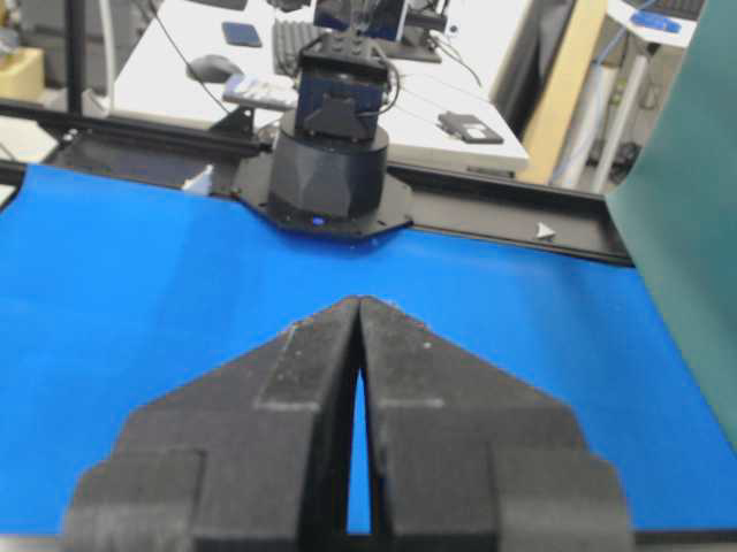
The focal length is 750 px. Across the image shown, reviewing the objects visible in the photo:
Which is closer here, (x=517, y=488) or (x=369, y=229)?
(x=517, y=488)

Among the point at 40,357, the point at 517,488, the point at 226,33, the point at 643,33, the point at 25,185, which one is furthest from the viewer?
the point at 643,33

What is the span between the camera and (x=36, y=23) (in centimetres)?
329.0

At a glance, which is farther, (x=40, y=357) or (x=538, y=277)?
(x=538, y=277)

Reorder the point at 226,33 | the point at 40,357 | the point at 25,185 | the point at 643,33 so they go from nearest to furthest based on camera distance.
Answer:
1. the point at 40,357
2. the point at 25,185
3. the point at 226,33
4. the point at 643,33

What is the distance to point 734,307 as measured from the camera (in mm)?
658

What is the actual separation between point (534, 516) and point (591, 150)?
131.90 inches

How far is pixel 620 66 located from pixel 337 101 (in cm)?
249.8

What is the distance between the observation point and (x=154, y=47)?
134.2cm

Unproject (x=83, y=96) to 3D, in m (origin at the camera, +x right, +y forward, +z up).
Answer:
(-0.359, 0.958, 0.245)

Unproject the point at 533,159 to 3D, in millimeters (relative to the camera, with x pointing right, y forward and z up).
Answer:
(696, 3063, 525)

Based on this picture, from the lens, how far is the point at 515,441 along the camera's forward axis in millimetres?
80

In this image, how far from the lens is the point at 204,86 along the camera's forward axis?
1.172m

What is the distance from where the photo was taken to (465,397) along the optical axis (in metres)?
0.092

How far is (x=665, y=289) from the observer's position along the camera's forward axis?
784 millimetres

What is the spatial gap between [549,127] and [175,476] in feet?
10.146

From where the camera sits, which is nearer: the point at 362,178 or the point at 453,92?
the point at 362,178

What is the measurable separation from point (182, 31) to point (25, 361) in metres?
1.061

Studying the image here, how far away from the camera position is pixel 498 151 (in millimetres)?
1264

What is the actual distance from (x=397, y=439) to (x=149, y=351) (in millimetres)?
529

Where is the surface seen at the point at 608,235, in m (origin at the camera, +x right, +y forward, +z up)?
(0.305, 0.931, 0.065)

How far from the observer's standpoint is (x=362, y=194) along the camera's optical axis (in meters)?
0.801

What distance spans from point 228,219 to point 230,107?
0.454m
